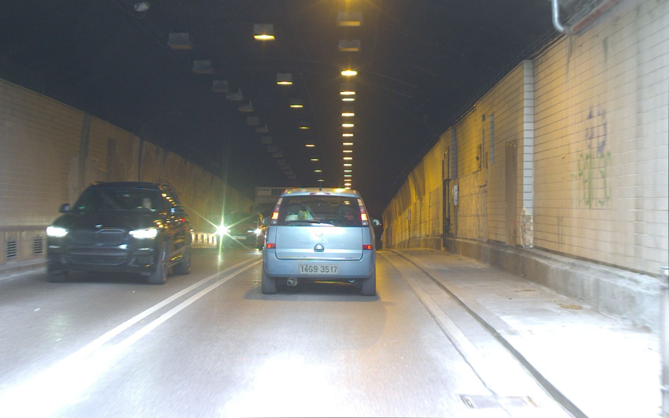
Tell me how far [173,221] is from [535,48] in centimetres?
698

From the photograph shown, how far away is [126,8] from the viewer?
22.8 meters

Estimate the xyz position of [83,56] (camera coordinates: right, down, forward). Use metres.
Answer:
(-5.38, -3.19, 25.82)

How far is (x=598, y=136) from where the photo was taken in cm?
1557

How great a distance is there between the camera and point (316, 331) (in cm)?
1294

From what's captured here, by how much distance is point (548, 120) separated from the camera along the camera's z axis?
19675 millimetres

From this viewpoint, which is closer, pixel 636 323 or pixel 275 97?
pixel 636 323

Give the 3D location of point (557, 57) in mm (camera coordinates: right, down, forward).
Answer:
(3513, -2274, 18627)

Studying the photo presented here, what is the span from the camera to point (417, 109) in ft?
127

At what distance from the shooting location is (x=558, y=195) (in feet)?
61.4

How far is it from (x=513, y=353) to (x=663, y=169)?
2.62 metres

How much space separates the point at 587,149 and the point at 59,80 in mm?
14603

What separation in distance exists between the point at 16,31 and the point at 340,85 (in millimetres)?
17142

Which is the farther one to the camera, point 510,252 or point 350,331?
point 510,252

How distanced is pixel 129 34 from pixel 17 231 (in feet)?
17.5

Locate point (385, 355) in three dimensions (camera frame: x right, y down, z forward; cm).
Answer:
(49, 140, 1113)

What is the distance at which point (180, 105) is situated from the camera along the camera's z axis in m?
38.0

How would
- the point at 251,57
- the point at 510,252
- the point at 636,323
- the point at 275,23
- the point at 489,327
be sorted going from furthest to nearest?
the point at 251,57 → the point at 275,23 → the point at 510,252 → the point at 489,327 → the point at 636,323

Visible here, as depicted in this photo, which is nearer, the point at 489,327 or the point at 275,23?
the point at 489,327

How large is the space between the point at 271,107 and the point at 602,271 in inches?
1277

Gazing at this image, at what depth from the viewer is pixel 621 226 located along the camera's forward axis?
14.1 metres

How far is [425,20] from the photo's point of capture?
22.8 meters

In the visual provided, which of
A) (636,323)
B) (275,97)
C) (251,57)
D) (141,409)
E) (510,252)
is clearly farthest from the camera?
(275,97)
